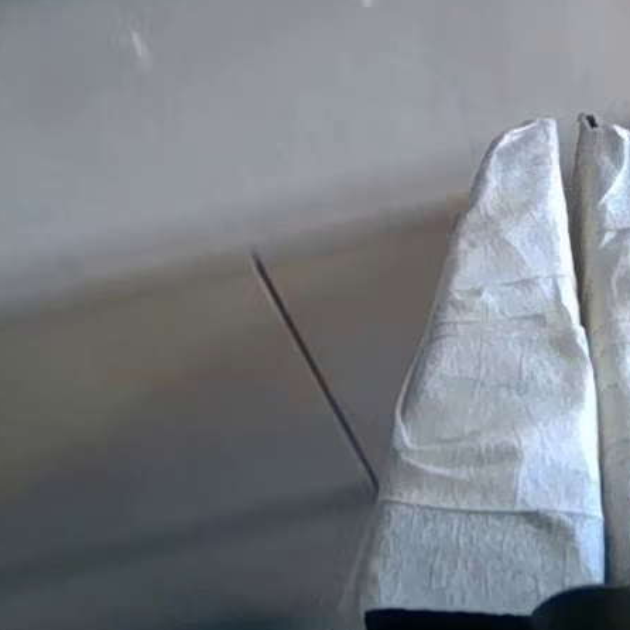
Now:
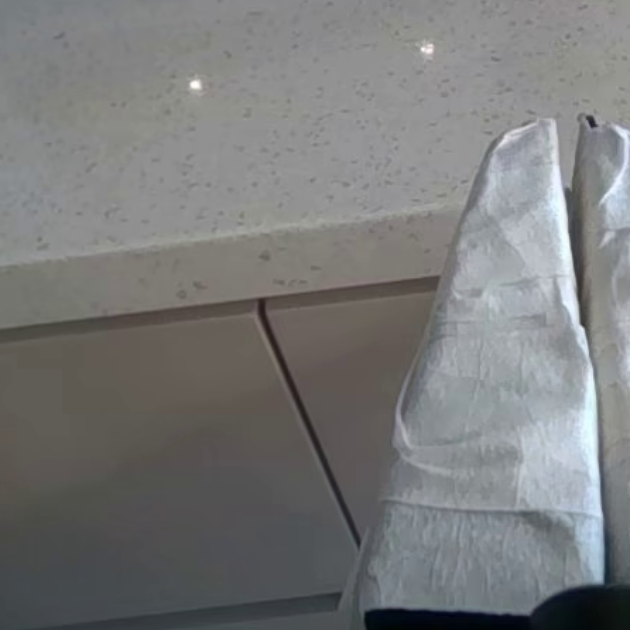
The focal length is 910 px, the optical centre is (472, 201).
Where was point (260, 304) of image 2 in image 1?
[255, 254]
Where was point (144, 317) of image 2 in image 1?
[163, 272]
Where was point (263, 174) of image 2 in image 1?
[246, 146]
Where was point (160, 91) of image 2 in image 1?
[144, 81]
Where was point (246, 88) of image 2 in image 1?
[218, 73]
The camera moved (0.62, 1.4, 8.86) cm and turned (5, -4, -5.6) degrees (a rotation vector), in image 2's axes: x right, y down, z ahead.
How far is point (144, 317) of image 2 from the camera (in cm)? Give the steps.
Same point in image 1: (163, 272)
Lens distortion: small
Corrected for the turn = (163, 272) rotated by (-5, 4, 5.6) degrees = (221, 323)
Parallax in x = 221 - 144 = 77 px
Pixels from centre = 221 - 472 = -251 px
Depth = (focal length * move right - pixels from centre * move ahead) / parallax = (910 * 0.62 - (-251) * 8.86) / 77 = (564.2 - (-2223.86)) / 77 = 2788.06 / 77 = 36.2 cm
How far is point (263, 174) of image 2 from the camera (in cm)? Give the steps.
Same point in image 1: (246, 146)
Lens distortion: small
Corrected for the turn = (246, 146) rotated by (-5, 4, 5.6) degrees = (315, 207)
Parallax in x = 315 - 263 = 52 px
Pixels from centre = 315 - 472 = -157 px
Depth = (focal length * move right - pixels from centre * move ahead) / parallax = (910 * 0.62 - (-157) * 8.86) / 52 = (564.2 - (-1391.02)) / 52 = 1955.22 / 52 = 37.6 cm
